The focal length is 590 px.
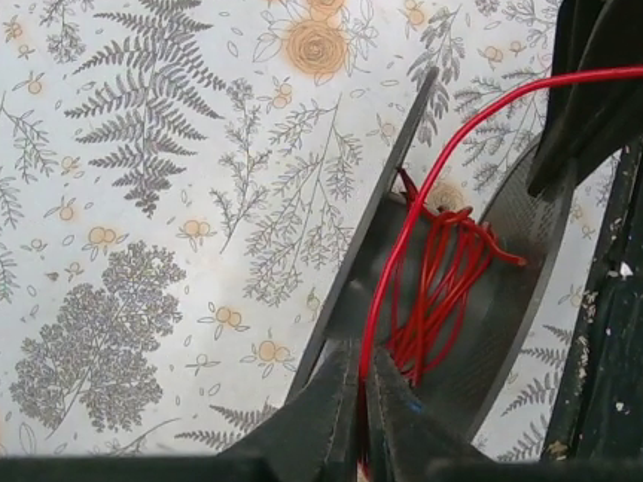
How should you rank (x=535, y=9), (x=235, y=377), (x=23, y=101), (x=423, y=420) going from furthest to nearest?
(x=535, y=9), (x=23, y=101), (x=235, y=377), (x=423, y=420)

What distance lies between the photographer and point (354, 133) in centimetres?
41.1

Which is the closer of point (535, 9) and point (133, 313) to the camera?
point (133, 313)

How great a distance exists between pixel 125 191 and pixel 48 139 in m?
0.061

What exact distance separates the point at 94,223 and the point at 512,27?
326 mm

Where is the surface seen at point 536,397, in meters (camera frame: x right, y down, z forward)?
(0.146, 0.107, 0.380)

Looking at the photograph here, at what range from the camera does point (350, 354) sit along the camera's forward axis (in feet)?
0.429

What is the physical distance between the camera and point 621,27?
0.162 meters

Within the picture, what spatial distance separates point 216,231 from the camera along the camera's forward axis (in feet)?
1.290

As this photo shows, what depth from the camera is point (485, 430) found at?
14.78 inches

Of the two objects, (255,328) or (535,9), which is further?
(535,9)

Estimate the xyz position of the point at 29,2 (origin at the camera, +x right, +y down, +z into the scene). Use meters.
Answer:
(-0.195, -0.159, 0.418)

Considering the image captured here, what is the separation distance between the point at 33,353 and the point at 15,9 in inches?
9.05

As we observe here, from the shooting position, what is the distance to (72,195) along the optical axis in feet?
1.291

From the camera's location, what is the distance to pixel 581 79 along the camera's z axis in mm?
187

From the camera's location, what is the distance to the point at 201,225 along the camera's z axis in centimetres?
39.3

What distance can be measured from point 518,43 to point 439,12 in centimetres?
6.3

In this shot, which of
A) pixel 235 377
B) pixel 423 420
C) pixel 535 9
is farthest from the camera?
pixel 535 9

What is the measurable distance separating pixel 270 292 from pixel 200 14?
0.656 feet

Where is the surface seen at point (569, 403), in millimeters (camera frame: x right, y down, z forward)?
(174, 114, 390)

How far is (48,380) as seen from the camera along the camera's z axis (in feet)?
1.213

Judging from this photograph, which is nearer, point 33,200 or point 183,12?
point 33,200

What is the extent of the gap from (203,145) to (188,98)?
0.034 metres
